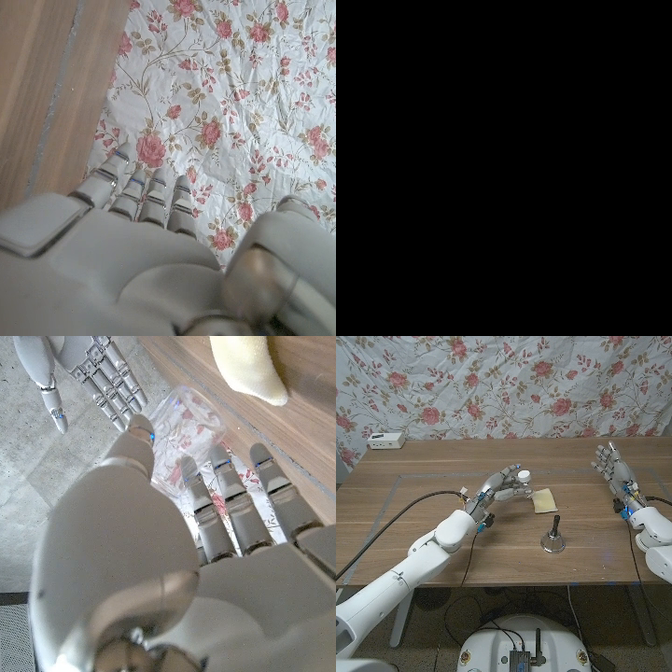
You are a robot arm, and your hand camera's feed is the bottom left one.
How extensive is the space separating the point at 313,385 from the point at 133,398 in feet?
0.954

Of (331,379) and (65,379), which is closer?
(331,379)

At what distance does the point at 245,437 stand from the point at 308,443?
20.9cm

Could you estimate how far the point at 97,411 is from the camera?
34.39 inches

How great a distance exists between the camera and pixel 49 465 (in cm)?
94.0

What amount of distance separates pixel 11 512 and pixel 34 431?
417 millimetres

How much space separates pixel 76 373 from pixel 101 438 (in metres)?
0.643

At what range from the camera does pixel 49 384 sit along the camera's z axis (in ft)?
1.011

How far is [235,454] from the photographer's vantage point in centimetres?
63.1

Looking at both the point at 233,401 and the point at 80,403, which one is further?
the point at 80,403

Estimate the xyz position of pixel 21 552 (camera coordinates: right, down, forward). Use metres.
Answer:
(-0.830, 0.256, 1.218)

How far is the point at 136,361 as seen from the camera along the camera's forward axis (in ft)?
2.713

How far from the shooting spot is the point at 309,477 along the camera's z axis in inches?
11.04

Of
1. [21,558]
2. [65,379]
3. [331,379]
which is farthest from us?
[21,558]

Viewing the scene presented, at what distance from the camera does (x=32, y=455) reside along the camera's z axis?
0.880 m

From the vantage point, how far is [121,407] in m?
0.379

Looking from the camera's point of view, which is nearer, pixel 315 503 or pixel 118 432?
pixel 315 503

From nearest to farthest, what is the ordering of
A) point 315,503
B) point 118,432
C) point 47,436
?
1. point 315,503
2. point 47,436
3. point 118,432

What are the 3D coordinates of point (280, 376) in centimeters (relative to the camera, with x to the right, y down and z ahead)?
(10.4, -10.8, 19.0)

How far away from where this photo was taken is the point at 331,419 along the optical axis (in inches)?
6.60

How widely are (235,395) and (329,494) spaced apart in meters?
0.187

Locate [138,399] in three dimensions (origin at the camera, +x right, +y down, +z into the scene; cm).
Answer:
(-5.1, -17.1, 37.7)

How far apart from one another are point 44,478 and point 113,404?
754 millimetres
